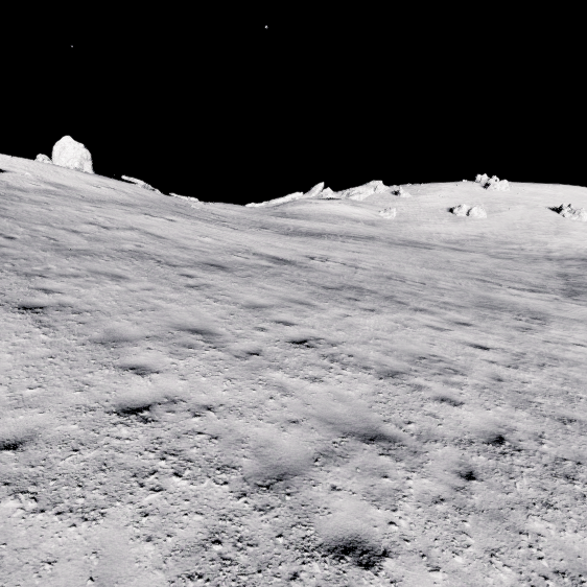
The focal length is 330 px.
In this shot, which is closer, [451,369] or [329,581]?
[329,581]

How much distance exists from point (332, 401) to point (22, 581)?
4.42m

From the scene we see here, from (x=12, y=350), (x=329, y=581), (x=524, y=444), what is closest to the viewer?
(x=329, y=581)

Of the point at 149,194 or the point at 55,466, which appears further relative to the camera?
the point at 149,194

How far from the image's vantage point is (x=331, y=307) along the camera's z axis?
10953 millimetres

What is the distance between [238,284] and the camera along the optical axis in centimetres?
1136

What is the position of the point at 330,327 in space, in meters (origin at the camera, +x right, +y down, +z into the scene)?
(1.01, 0.93, 9.34)

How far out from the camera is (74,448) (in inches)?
156

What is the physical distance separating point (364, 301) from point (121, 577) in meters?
10.4

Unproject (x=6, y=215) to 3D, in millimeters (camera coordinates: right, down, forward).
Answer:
(-12311, -3342, 13789)

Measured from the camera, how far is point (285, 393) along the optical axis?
236 inches

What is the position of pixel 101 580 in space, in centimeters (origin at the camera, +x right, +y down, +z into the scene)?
(-159, 238, 282)

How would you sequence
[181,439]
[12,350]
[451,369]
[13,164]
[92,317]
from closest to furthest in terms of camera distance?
[181,439], [12,350], [92,317], [451,369], [13,164]

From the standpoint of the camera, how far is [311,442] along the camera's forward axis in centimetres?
495

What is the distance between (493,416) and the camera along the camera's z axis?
662 cm

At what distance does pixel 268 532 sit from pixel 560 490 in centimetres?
432

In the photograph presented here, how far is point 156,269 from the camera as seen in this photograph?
1104cm

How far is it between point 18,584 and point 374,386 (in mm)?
5628

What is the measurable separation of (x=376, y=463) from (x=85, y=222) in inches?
646

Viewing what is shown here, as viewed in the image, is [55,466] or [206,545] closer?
[206,545]

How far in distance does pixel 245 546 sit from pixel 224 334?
15.4 feet

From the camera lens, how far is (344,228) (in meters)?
45.7

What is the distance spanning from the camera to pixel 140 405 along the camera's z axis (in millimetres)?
4886
